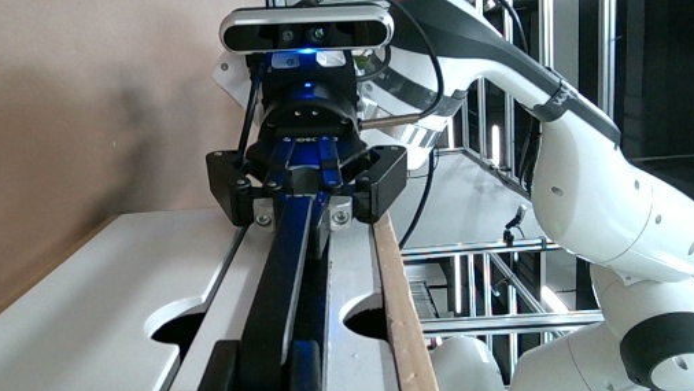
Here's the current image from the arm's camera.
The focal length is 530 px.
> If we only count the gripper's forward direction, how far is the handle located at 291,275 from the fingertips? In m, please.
0.020 metres
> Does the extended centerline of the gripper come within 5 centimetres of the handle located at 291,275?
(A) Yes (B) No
A
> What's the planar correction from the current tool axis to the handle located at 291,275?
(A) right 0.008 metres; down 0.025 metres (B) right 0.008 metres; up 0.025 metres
B
